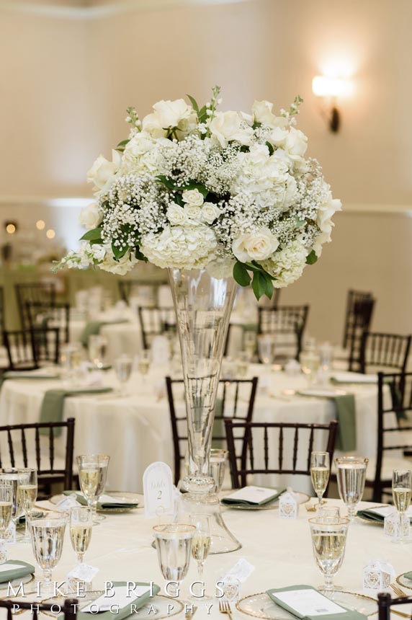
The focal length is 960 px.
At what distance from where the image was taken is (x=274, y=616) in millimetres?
1990

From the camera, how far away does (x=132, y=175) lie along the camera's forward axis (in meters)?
2.41

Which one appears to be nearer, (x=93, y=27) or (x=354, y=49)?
(x=354, y=49)

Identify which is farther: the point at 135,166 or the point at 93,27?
the point at 93,27

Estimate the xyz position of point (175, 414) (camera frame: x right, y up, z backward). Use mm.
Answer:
(-141, -478, -4387)

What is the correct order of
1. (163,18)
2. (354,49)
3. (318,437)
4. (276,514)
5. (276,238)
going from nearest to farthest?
(276,238)
(276,514)
(318,437)
(354,49)
(163,18)

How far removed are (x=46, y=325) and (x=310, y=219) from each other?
19.1ft

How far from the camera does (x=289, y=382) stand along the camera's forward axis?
5.27 metres

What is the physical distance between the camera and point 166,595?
2.11 metres

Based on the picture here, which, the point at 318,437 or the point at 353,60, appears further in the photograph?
the point at 353,60

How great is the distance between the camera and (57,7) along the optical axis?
12.3 metres

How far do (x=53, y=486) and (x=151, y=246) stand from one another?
375 cm

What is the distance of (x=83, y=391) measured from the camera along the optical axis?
4.74 meters

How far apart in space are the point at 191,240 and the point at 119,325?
5.92 meters

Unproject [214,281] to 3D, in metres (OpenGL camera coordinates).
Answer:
(0.02, 0.07, -2.48)

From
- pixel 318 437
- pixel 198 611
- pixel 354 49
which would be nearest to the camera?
pixel 198 611

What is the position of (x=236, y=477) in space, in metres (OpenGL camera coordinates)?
(0.11, -0.61, -3.47)

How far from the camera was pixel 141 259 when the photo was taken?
8.43ft

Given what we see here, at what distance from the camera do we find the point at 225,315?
252cm

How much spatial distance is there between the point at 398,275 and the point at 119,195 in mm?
7679

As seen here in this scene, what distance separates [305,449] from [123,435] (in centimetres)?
86

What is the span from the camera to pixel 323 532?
6.50ft

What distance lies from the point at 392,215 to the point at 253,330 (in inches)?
102
